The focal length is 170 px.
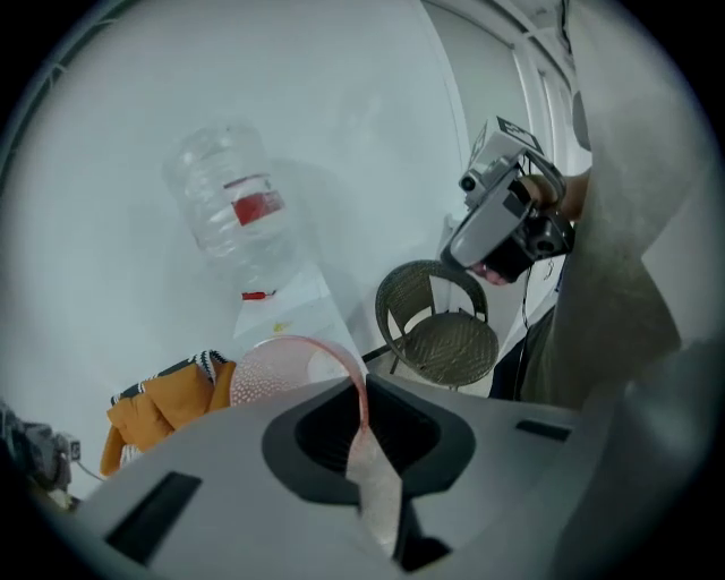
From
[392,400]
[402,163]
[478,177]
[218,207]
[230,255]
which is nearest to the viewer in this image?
[392,400]

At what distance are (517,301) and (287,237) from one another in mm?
985

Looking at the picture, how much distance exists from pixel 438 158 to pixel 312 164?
2.013 feet

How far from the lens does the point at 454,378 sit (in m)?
0.58

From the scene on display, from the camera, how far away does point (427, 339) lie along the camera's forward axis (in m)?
0.77

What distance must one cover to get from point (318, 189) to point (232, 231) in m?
0.39

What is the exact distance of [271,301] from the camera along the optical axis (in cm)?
46.1

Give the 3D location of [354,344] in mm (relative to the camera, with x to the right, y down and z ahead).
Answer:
(-29, 184, 567)

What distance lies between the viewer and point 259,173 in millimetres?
326

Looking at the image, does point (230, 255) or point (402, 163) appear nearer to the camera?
point (230, 255)

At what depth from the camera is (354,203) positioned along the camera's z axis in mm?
658

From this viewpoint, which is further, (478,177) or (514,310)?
(514,310)

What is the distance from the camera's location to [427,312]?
2.997ft

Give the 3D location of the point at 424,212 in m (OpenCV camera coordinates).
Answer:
(0.311, -0.398, 0.790)

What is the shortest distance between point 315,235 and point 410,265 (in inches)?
17.84

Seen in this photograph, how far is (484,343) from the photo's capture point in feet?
2.12

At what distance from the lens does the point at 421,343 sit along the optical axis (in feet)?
2.50
